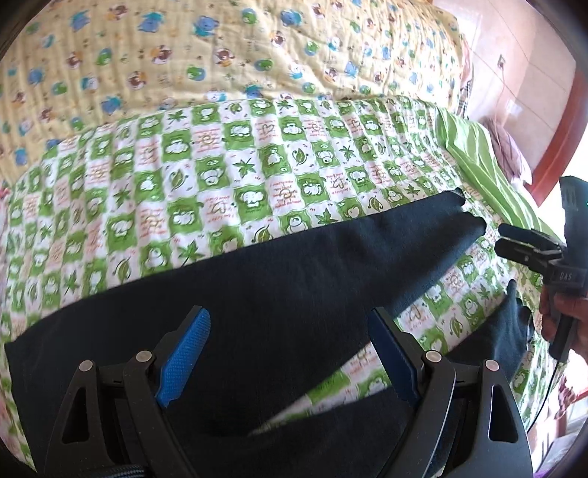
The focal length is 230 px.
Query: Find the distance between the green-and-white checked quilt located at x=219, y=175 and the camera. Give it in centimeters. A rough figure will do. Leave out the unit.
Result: 26
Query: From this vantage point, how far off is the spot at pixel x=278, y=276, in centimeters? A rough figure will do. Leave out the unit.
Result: 21
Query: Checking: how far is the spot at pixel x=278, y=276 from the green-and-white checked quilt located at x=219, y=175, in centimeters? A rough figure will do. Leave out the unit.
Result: 14
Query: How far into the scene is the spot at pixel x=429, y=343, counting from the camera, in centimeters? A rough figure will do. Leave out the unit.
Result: 19
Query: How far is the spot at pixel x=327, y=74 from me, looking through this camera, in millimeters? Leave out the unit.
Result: 335
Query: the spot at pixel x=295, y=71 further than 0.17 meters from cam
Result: yes
